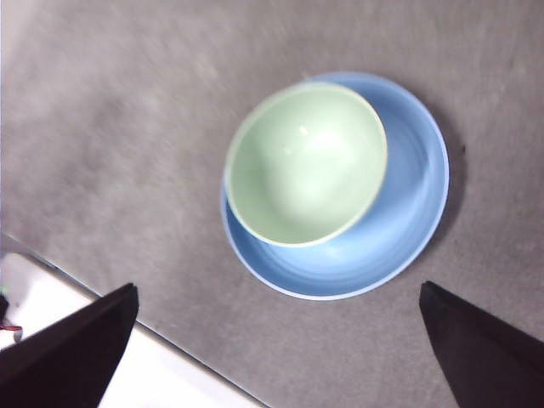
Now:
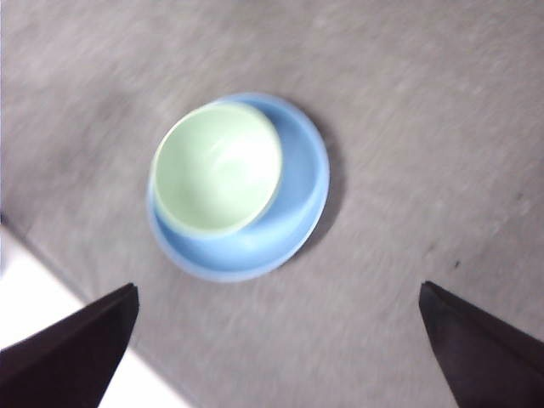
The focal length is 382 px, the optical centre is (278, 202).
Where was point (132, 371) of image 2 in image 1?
[159, 360]
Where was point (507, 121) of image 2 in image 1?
out of view
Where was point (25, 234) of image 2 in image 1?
[44, 253]
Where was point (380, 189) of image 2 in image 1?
hidden
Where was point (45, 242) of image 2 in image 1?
[62, 256]
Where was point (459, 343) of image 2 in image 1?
on the gripper
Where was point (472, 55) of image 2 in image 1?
out of view
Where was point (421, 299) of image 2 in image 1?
on the gripper
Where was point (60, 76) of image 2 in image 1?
[59, 104]
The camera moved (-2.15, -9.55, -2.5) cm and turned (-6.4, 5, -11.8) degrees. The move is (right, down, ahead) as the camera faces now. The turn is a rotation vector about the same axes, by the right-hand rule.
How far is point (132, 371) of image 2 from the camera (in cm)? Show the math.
Same point in image 1: (159, 360)
Lens distortion: small
Corrected for the turn = (159, 360) rotated by (6.4, -5, 11.8) degrees = (101, 286)
Shift in y = 286 - 371 = -85 px
Pixels from centre = 286 - 202 = 84 px
Depth = (focal length * move down - pixels from centre * move ahead) / shift = (382 * (-9.55) - 84 * (-2.5)) / (-85) = (-3648.1 - (-210)) / (-85) = -3438.1 / (-85) = 40.4 cm
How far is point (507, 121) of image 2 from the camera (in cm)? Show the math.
Same point in image 1: out of view, so can't triangulate
Estimated depth ~ 34.9 cm
